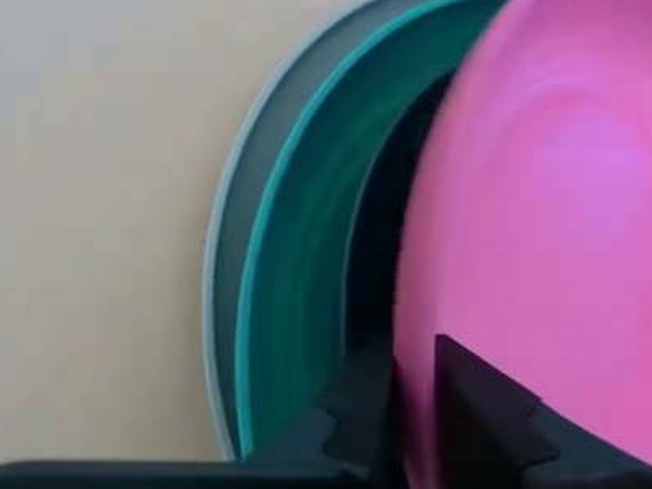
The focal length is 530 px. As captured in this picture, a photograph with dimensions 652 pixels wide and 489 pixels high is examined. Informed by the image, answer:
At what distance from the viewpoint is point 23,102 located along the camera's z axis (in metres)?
0.16

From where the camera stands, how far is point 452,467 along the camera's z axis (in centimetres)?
8.3

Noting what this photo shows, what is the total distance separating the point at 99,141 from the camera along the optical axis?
0.17 m

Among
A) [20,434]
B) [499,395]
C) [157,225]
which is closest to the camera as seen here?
[499,395]

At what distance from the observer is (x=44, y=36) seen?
16.6 cm

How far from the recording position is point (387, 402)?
0.245 ft

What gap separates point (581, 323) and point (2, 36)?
7.60 inches

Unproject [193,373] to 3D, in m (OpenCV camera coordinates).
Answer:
(-0.040, 0.039, 0.159)

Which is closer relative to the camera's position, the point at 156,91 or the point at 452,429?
the point at 452,429

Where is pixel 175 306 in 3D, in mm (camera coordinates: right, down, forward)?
(-46, 19, 162)

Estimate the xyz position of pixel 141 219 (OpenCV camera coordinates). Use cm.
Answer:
(-5.6, -0.8, 16.4)

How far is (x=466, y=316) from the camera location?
13.3 centimetres

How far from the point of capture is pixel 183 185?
171 millimetres

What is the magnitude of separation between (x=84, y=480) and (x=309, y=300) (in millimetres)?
106

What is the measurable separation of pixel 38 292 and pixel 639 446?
0.19m

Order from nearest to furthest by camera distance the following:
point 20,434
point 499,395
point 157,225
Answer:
point 499,395 < point 20,434 < point 157,225

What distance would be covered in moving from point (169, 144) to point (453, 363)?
0.12 metres

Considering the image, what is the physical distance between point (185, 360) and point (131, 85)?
0.09m

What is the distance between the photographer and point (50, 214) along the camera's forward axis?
0.15m

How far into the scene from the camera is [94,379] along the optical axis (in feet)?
0.49

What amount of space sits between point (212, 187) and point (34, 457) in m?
0.09

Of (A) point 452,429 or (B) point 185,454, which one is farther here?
(B) point 185,454
